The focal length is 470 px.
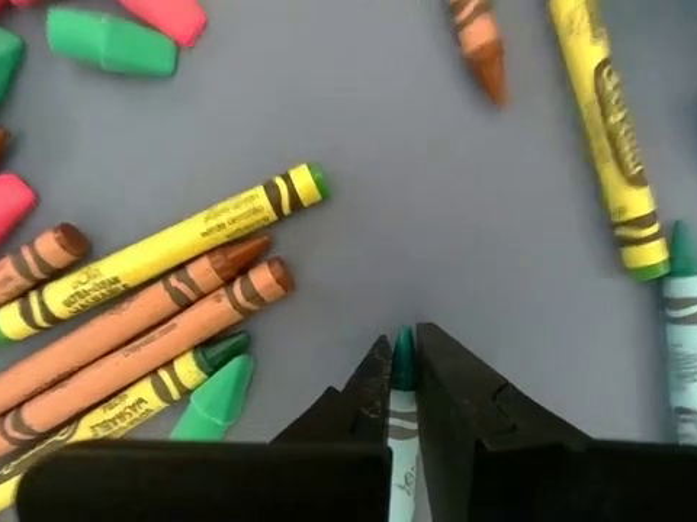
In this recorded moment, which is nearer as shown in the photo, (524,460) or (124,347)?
(524,460)

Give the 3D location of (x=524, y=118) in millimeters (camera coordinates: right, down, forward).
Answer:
(41, -33, 110)

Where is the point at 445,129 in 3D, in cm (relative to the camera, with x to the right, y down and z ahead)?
(2.2, -3.0, 11.0)

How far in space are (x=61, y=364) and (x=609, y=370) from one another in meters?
0.129

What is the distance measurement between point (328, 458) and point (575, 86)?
0.103 meters

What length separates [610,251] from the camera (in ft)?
0.370

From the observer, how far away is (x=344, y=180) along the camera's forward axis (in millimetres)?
110

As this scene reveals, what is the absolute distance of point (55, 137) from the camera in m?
0.107

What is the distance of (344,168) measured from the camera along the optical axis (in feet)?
0.360

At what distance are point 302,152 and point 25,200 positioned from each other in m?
0.064

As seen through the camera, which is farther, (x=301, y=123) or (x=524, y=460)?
(x=301, y=123)

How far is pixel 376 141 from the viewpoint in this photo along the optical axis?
109mm

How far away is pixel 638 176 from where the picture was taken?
0.104 m

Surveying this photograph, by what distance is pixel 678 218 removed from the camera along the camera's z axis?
0.113 meters

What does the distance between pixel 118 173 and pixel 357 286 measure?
62mm

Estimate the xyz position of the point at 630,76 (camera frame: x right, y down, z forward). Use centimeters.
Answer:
(6.5, -4.3, 11.0)

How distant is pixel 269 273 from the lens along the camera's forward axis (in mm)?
103

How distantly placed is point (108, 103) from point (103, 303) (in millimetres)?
47

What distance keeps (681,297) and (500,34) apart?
0.239 ft

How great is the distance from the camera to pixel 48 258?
0.102m
